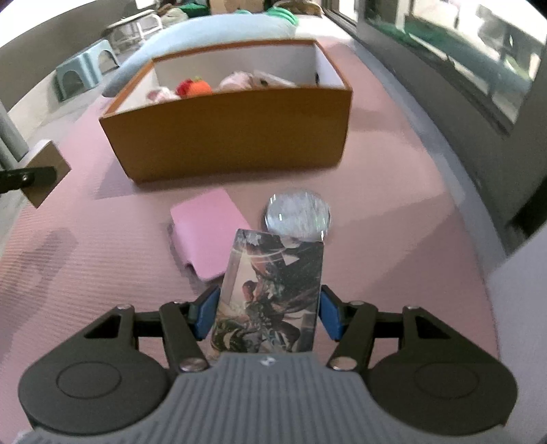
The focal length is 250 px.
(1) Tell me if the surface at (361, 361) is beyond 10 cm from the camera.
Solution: no
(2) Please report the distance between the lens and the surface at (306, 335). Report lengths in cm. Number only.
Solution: 10.6
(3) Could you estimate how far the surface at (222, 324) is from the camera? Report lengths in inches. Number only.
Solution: 4.3
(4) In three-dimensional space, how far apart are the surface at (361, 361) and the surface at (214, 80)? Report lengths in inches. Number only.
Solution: 18.3
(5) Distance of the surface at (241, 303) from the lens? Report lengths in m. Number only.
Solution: 0.114
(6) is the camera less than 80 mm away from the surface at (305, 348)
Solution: no
